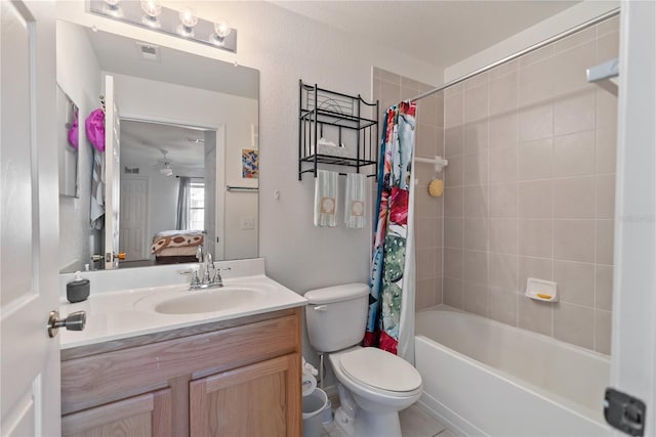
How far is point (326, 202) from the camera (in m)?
1.749
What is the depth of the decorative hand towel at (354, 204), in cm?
184.1
